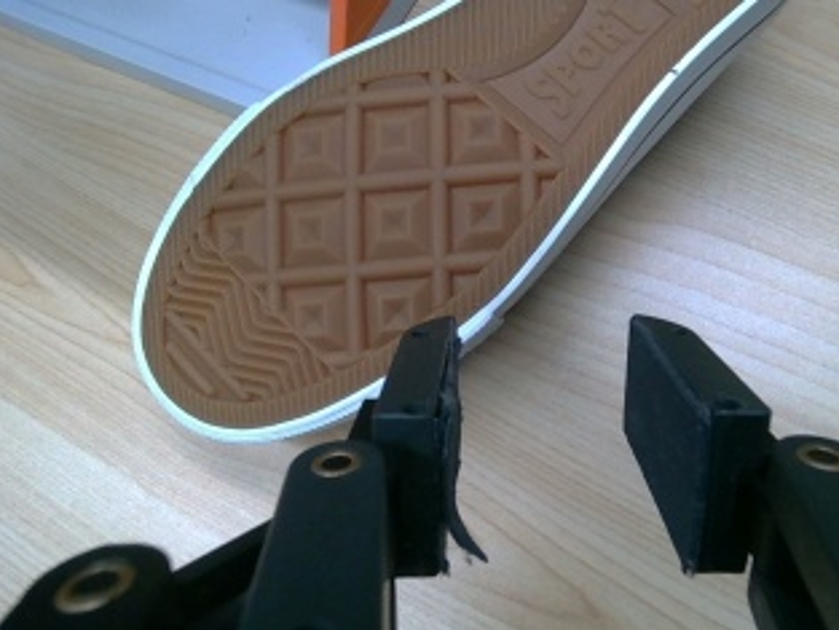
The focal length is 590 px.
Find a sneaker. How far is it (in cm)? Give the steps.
Location: (395, 191)
Endpoints: (370, 41), (524, 289)
Apparent size = √((524 − 370)² + (289 − 41)²) = 292 px
Physical size ≈ 8.1 cm
Distance = focal length × physical size / apparent size = 590 × 8.1 / 292 = 16.4 cm
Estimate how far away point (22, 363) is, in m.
0.210
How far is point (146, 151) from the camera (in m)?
0.236
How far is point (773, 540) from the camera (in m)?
0.069
